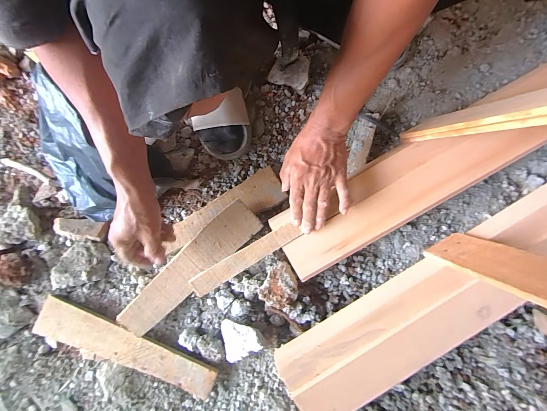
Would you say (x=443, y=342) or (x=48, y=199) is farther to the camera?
(x=48, y=199)

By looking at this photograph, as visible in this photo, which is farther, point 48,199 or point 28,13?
point 48,199

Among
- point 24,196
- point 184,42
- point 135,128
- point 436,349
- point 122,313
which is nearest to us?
point 184,42

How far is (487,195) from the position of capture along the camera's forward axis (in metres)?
0.48

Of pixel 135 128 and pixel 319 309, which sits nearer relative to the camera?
pixel 135 128

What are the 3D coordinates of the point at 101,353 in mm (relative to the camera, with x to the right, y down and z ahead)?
(-287, 247, 449)

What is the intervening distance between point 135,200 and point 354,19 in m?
0.33

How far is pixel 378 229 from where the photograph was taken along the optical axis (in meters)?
0.42

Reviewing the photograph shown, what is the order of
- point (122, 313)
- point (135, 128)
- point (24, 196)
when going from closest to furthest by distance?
point (135, 128) → point (122, 313) → point (24, 196)

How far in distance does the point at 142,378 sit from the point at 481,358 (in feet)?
1.83

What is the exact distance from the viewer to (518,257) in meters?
0.30

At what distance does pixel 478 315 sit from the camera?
0.36 m

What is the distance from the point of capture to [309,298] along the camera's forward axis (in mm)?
455

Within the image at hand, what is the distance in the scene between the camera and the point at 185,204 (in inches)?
20.56

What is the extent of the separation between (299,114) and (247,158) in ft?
0.48

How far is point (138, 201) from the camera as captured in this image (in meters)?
0.35

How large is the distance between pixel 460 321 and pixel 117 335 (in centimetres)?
52.2

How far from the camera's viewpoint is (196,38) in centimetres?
17.5

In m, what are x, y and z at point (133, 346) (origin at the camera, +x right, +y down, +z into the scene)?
(-0.233, 0.235, 0.449)

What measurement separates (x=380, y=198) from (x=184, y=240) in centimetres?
33.6

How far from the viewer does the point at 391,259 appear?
18.61 inches

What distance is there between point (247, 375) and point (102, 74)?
0.48 meters

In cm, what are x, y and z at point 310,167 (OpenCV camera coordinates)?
(5.0, -5.2, 36.8)
